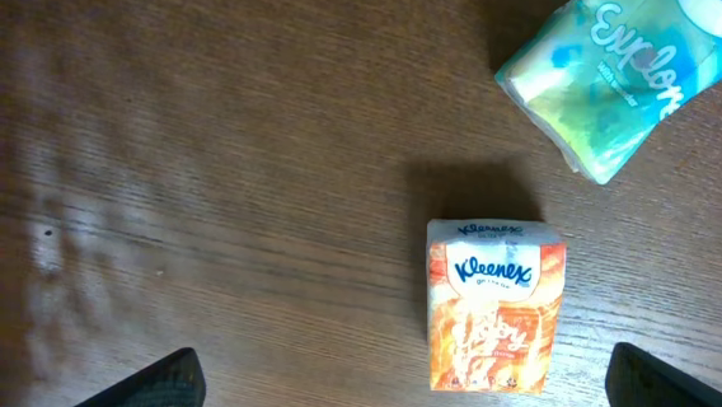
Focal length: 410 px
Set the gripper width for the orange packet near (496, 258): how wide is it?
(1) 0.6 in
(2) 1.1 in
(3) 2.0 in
3
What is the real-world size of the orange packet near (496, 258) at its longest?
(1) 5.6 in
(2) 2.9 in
2
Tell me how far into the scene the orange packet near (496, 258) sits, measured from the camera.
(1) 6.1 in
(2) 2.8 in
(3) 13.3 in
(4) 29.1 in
1
